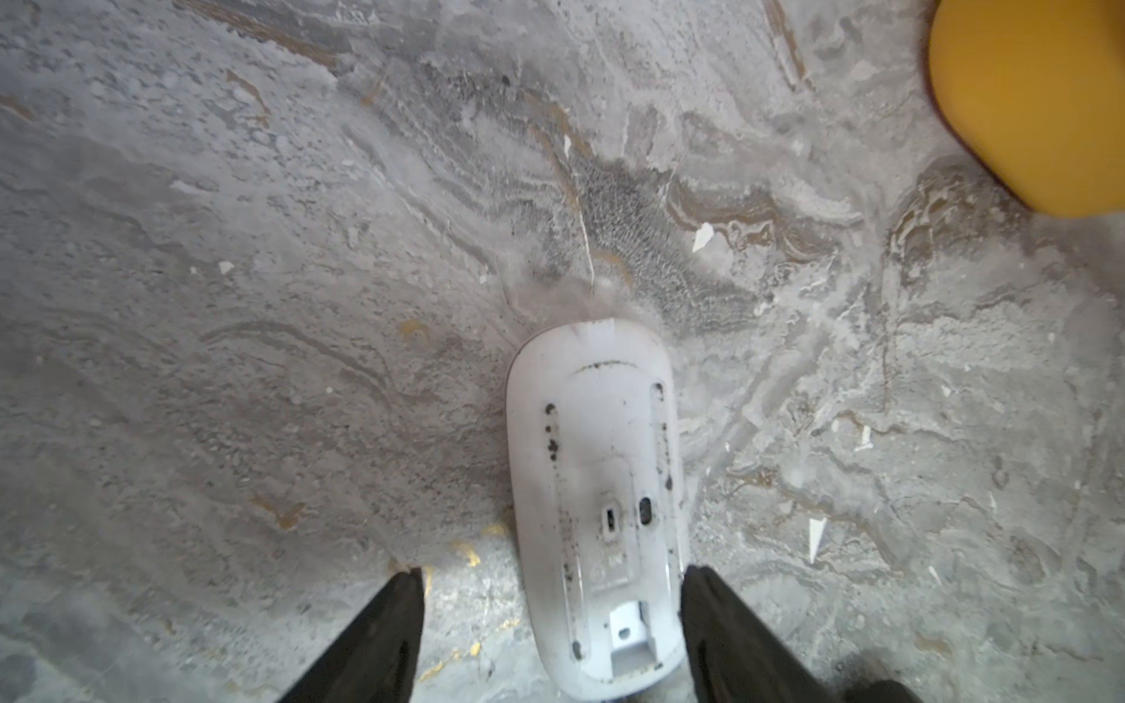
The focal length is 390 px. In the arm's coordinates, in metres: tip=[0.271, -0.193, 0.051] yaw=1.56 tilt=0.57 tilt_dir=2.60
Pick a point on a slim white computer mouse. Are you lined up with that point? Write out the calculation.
Slim white computer mouse: pixel (596, 487)
Going straight down, the gripper lands at: (533, 548)
Error right in the picture ≈ 0.018 m
Error up in the picture ≈ 0.017 m
Picture right, in the arm's axes = (cos(yaw), sin(yaw)) = (cos(1.56), sin(1.56)) = (0.011, 1.000)
Picture up, in the arm's axes = (-sin(yaw), cos(yaw)) = (-1.000, 0.011)
Move = error right × picture right + error up × picture up = 0.018 × (0.011, 1.000) + 0.017 × (-1.000, 0.011) = (-0.017, 0.018) m
Target = tip + move = (0.271, -0.193) + (-0.017, 0.018) = (0.254, -0.175) m
Distance to move = √((-0.017)² + 0.018²) = 0.025 m
Lined up (within 0.02 m)? 0.025 ≥ 0.02, so no
